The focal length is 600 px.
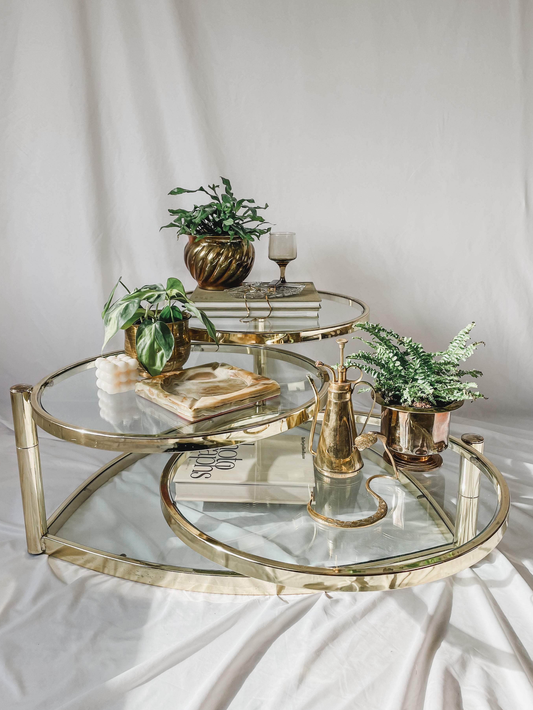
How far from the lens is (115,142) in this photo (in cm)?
209

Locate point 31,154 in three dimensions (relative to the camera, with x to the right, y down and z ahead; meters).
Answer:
(-0.83, -0.71, 2.11)

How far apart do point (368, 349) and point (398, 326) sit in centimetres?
14

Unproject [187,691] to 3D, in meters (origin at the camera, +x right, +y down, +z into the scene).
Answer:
(-0.13, 0.56, 0.98)

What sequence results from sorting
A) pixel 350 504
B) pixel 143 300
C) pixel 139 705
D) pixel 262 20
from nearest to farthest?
pixel 139 705, pixel 350 504, pixel 143 300, pixel 262 20

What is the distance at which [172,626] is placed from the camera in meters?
1.13

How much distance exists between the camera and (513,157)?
2.09 meters

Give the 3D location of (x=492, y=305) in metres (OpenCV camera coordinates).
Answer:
(0.83, -0.18, 2.21)

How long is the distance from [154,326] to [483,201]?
4.79ft

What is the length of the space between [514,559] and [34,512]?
106cm

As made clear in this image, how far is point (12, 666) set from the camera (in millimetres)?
1045

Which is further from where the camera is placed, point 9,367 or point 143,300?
point 9,367

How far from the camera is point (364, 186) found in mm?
2136

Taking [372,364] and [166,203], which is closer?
[372,364]

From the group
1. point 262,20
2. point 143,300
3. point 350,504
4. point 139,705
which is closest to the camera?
point 139,705

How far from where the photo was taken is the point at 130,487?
155 centimetres

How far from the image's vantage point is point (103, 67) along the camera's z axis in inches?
79.8

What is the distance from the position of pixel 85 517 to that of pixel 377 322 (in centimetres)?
127

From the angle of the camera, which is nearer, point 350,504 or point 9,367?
point 350,504

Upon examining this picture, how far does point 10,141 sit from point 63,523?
142 cm

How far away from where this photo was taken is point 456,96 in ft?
6.72

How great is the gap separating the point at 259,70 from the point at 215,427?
1.48 m

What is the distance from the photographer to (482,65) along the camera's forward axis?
202 centimetres
